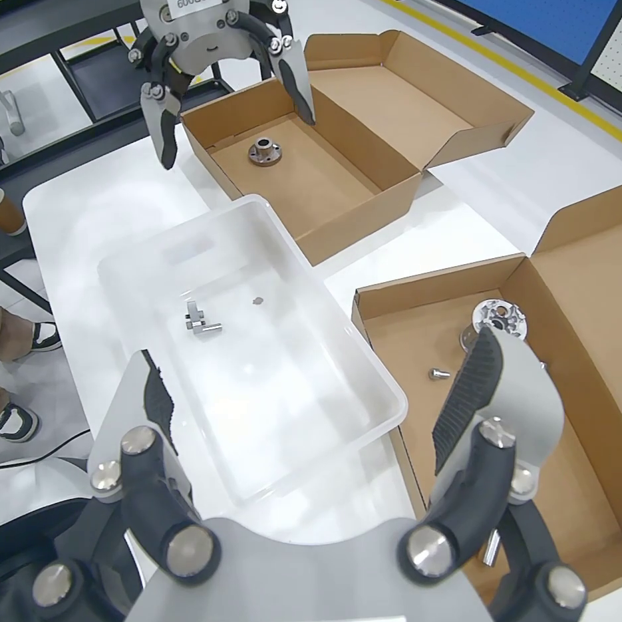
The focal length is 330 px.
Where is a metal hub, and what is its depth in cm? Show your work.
Pixel: (265, 153)
Opposite edges: (249, 151), (281, 151)
Span in pixels = 281 − 249 = 32 px
Physical span ≈ 5.3 cm
Depth = focal length × physical span / span in pixels = 330 × 5.3 / 32 = 54.7 cm
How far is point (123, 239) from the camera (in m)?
0.45
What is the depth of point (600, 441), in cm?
32.0
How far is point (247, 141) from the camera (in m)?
0.54
